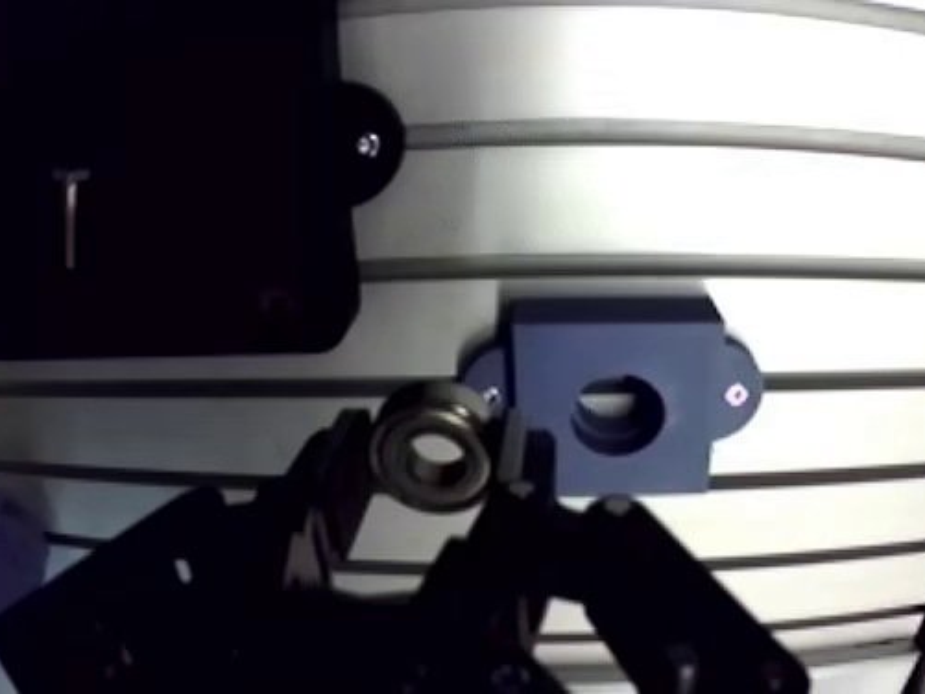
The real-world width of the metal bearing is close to 29 millimetres.
